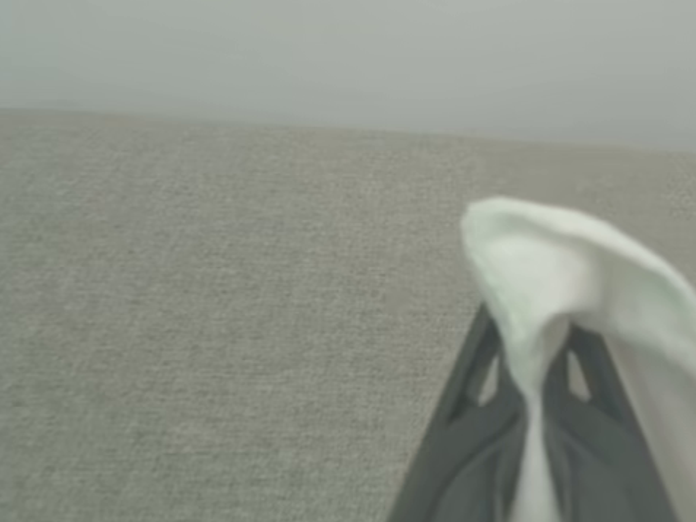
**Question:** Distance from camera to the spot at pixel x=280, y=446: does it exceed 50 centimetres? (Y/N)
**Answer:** N

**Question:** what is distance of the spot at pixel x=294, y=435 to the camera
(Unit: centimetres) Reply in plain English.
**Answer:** The distance from the camera to the spot at pixel x=294, y=435 is 22.2 centimetres.

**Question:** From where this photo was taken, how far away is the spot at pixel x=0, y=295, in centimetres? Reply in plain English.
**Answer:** From where the picture was taken, the spot at pixel x=0, y=295 is about 28.4 centimetres away.

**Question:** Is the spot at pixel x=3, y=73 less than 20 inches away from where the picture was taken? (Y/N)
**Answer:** N

